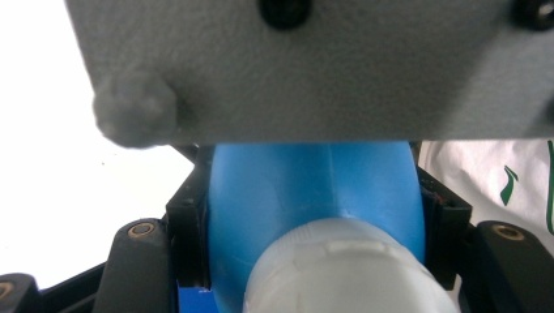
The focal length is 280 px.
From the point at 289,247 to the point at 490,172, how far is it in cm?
37.0

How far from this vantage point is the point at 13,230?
318mm

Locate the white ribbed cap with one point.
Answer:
(346, 274)

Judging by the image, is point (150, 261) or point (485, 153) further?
point (485, 153)

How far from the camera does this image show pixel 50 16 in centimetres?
28.6

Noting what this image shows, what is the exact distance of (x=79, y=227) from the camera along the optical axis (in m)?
0.323

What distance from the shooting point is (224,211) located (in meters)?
0.076

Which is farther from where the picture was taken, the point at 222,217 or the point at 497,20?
the point at 222,217

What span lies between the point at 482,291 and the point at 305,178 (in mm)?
50

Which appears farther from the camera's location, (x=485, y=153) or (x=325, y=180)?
(x=485, y=153)

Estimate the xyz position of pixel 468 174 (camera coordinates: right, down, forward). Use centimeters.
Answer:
(23.8, 2.1, 35.1)

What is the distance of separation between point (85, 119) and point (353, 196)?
1.077 feet

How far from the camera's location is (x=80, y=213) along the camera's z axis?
12.61 inches

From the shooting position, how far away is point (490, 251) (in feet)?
0.210

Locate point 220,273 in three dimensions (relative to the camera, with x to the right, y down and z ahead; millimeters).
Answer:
(-15, 32, 77)

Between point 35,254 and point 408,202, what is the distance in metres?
0.412

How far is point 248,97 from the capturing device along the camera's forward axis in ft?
0.153

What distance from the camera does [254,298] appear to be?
0.059 metres
